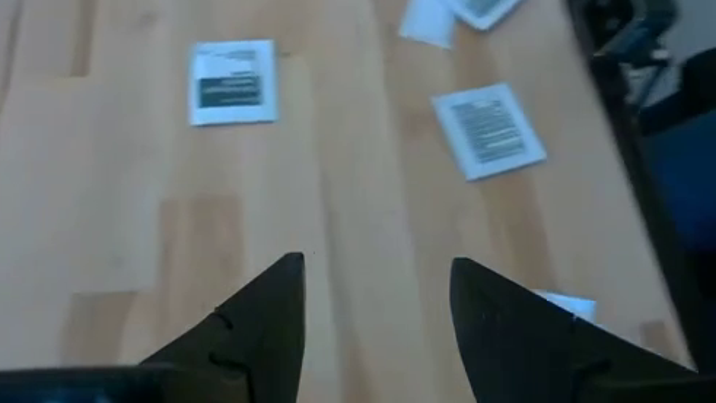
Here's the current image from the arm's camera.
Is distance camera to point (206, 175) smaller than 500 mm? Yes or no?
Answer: yes
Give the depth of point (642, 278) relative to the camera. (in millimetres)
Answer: 268
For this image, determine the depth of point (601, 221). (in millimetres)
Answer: 277
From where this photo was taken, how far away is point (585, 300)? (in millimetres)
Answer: 259
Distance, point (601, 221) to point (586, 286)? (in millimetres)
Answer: 42
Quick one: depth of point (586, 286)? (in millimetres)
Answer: 262
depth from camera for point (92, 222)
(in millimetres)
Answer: 239
